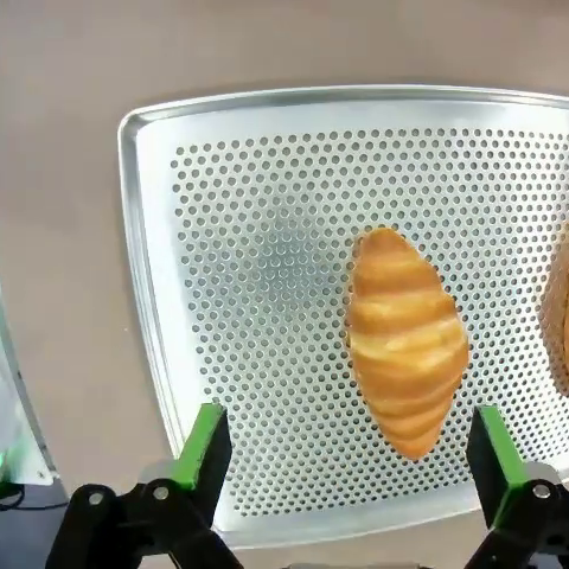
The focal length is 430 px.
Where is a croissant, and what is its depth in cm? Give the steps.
Pixel: (408, 338)
Endpoints: (352, 360), (459, 321)
Apparent size = √((459 - 352)² + (360 - 321)²) = 114 px
Actual size ≈ 6.3 cm
Distance from the camera = focal length · actual size / apparent size = 430 · 6.3 / 114 = 23.8 cm
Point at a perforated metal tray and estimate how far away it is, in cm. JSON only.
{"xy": [251, 190], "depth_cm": 23.6}
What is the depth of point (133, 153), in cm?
21.5
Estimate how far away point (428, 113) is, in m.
0.238
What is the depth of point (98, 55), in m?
0.200
